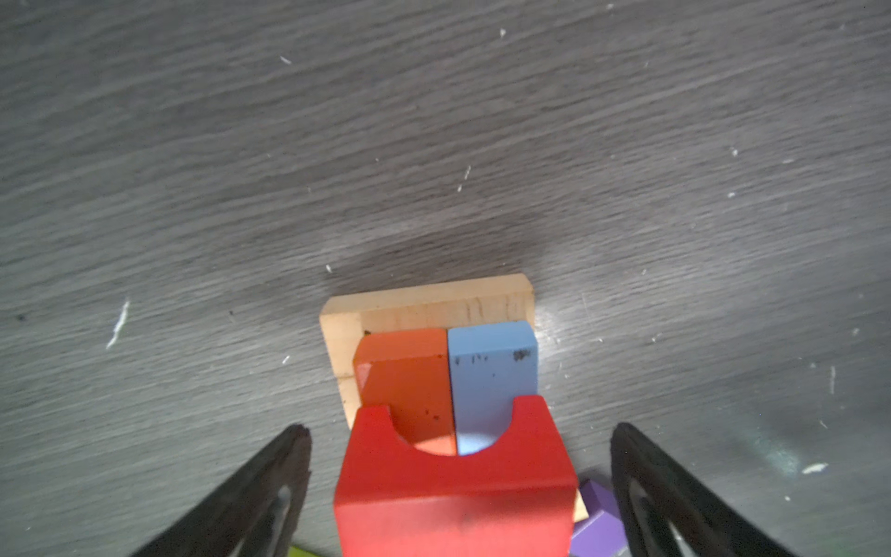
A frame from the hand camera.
Should the gripper be moved down or up in the picture so that it moves away from the blue block seen at (493, 352)? Answer in JSON.
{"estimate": "down"}
Is the lateral offset of the orange block seen at (400, 362) from the gripper's approach axis more than 2 inches? Answer in JSON.
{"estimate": false}
Relative to the photo, should the orange block seen at (400, 362) be pushed down or up so it arrives at the red arch block seen at (419, 503)? Answer in JSON.
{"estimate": "down"}
Which lateral side of the fingertips, as seen in the photo, is the blue block seen at (493, 352) on? Answer in JSON.
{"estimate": "right"}
After a forward step of 1 inch, would the gripper's fingertips sit short of the blue block seen at (493, 352)? Answer in JSON.
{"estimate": false}
